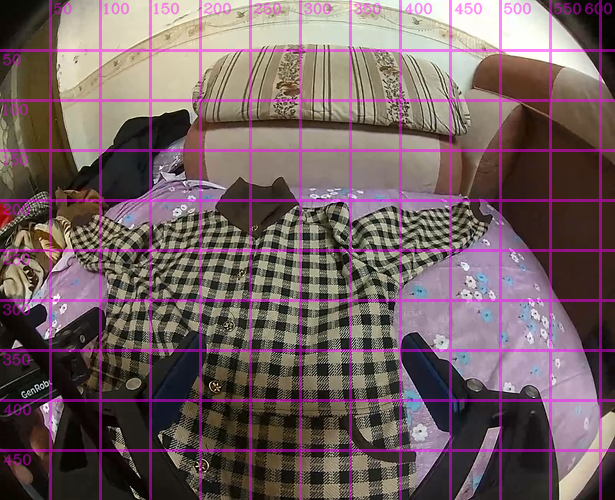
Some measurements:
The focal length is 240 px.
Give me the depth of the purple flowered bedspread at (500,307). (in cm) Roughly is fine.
~28 cm
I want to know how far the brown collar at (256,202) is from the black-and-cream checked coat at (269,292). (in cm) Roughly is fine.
~22 cm
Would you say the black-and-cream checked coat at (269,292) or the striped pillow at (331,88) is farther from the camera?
The striped pillow
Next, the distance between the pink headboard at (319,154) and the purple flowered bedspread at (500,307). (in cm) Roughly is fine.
~51 cm
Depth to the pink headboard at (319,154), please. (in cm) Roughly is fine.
~53 cm
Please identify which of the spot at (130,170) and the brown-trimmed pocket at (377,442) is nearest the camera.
The brown-trimmed pocket at (377,442)
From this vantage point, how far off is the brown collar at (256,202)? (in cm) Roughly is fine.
~46 cm
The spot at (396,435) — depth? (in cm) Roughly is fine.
~17 cm
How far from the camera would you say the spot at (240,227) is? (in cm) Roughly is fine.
~41 cm
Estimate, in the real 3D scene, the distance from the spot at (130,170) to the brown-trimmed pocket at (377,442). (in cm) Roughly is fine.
~78 cm
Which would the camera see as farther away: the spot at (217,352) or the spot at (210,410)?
The spot at (217,352)
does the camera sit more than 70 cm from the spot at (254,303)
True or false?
False
